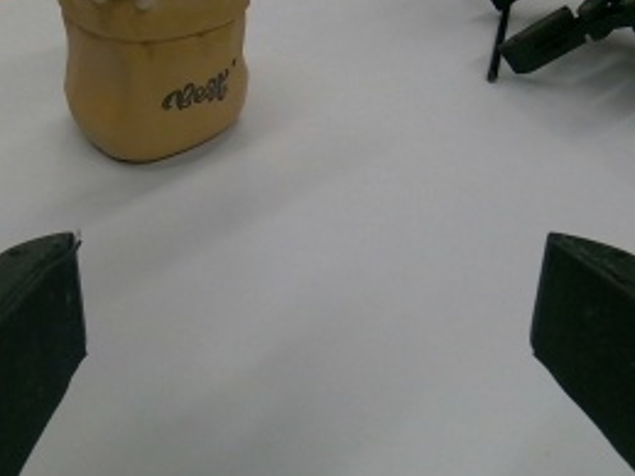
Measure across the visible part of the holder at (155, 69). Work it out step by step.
True size ≈ 7.4 cm
Opposite edges: (67, 47), (243, 47)
Size in the image = 243 − 67 = 176 px
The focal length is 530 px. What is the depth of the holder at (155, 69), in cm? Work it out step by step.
Depth = focal length × true size / size in the image = 530 × 7.4 / 176 = 22.3 cm
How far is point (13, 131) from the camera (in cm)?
25.4
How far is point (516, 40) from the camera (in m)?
0.299
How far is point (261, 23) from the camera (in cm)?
34.3
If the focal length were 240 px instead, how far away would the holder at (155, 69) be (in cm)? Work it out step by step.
Depth = focal length × true size / size in the image = 240 × 7.4 / 176 = 10.1 cm
